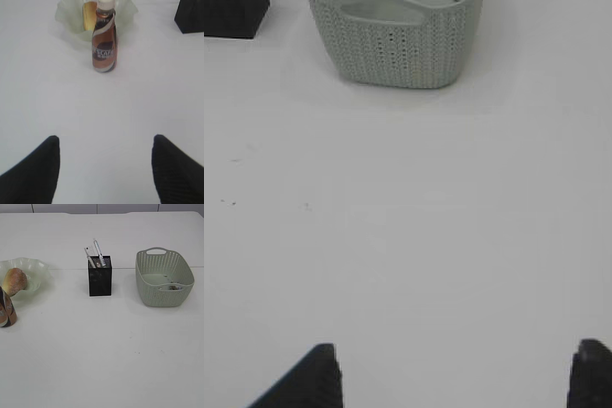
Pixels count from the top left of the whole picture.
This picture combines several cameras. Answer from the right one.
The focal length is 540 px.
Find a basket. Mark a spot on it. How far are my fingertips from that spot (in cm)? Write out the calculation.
Where the fingertips would meet: pixel (453, 357), depth ≈ 12.1 cm
Basket: pixel (396, 44), depth ≈ 47.2 cm
Ahead = object depth - fingertip depth = 47.2 - 12.1 = 35.1 cm
Right of the fingertips ≈ -5.3 cm
Down from the fingertips ≈ -19.9 cm
Total distance = √(ahead² + right² + down²) = √(35.1² + (-5.3)² + (-19.9)²) = 40.7 cm
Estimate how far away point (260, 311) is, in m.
0.375
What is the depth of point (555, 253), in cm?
41.1
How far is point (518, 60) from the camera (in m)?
0.556
